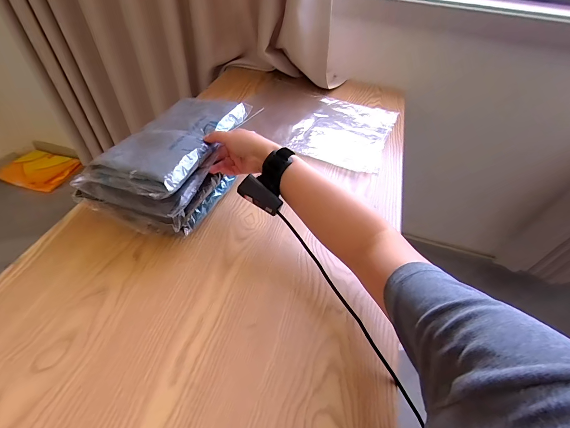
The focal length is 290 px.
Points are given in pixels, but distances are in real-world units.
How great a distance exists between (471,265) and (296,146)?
119.2cm

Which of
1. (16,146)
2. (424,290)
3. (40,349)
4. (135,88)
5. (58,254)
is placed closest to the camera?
(424,290)

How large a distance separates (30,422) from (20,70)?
2.00m

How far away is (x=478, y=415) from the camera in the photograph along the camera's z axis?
193mm

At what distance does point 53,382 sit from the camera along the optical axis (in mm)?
354

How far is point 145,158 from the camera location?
435 millimetres

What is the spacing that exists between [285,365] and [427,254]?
135.6 cm

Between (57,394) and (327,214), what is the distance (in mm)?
394

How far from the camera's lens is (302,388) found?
36.3cm

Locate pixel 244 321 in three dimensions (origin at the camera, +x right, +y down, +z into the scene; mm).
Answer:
(-58, 152, 414)

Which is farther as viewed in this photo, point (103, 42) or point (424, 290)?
point (103, 42)

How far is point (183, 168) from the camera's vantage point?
17.32 inches

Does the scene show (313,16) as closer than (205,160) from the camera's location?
No

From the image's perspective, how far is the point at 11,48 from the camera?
1.52 m

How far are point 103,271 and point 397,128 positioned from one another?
2.450ft

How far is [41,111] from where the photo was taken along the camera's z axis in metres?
1.75

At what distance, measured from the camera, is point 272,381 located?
0.37 meters

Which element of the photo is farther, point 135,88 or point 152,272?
point 135,88

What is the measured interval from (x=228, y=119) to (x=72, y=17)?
87.2 centimetres

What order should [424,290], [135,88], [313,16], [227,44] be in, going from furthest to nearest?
[135,88] > [227,44] > [313,16] > [424,290]

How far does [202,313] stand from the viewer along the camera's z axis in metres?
0.42

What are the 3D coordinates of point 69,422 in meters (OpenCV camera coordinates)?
(-0.242, 0.235, 0.330)

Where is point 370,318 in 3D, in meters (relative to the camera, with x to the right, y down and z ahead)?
(0.126, 0.154, 0.430)
